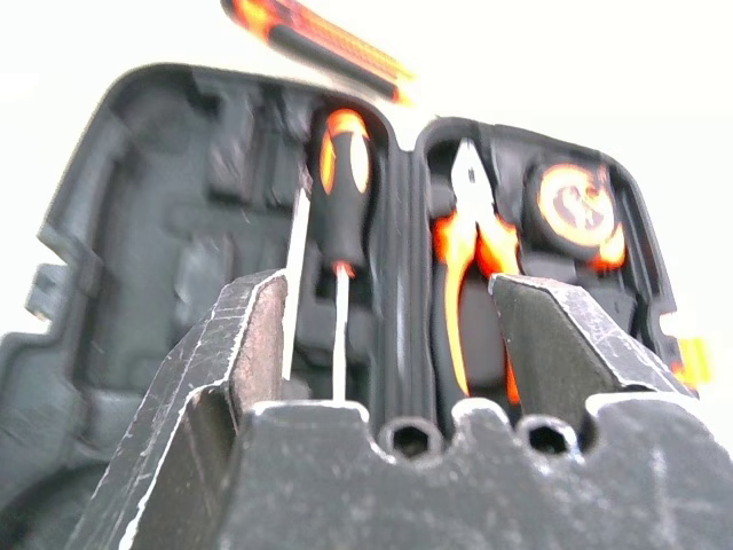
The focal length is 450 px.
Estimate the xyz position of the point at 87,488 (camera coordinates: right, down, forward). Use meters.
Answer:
(-0.094, 0.075, 0.154)

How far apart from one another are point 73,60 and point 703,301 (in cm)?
39.8

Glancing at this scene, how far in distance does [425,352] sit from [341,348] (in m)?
0.035

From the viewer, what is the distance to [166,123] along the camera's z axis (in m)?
0.224

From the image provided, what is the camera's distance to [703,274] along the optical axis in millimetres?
297

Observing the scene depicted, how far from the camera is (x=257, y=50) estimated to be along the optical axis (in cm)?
27.6

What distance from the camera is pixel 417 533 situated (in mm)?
44

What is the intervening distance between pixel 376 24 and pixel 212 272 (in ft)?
0.726

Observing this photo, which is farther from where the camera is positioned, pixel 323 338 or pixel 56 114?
pixel 56 114

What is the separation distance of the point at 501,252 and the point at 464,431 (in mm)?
180

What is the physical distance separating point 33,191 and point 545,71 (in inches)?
13.23

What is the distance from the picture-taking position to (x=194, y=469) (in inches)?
2.43

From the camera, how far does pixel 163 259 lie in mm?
201

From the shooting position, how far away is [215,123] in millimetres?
230

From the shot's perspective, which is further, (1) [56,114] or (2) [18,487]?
(1) [56,114]

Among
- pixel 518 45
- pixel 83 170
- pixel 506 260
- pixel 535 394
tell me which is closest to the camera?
pixel 535 394

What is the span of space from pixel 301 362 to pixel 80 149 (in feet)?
0.422

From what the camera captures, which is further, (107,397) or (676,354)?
(676,354)

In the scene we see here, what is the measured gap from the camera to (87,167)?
0.615 ft

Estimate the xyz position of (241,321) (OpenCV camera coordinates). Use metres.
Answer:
(-0.020, 0.008, 0.073)

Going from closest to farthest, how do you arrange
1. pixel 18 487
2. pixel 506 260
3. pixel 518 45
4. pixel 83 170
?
pixel 18 487, pixel 83 170, pixel 506 260, pixel 518 45

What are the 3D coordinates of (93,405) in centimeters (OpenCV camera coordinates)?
(-9.8, 4.9, 16.4)

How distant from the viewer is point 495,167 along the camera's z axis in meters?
0.252
